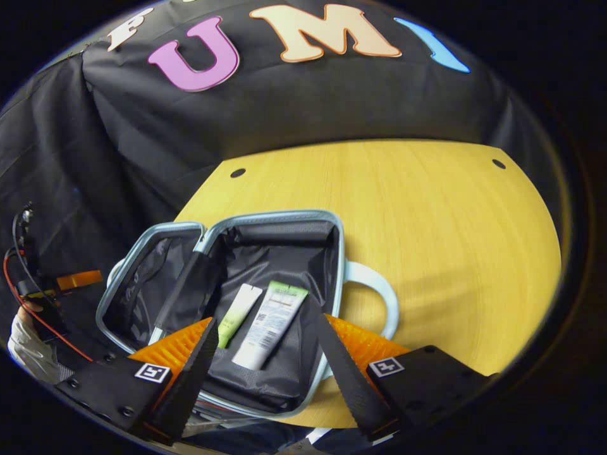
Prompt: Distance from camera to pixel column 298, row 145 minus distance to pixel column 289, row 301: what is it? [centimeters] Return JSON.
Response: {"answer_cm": 34.3}

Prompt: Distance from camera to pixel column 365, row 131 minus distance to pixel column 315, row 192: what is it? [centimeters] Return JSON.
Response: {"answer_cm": 8.4}

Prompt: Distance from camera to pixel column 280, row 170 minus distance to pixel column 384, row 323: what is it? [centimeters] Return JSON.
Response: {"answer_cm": 30.7}

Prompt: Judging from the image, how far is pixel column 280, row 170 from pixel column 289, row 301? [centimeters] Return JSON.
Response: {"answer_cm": 41.0}

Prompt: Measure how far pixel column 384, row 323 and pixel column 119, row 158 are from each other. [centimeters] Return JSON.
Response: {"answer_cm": 98.0}

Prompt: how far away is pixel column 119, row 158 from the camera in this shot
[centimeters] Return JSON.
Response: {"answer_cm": 49.9}

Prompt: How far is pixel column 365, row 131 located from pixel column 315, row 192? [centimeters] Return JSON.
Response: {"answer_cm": 30.6}

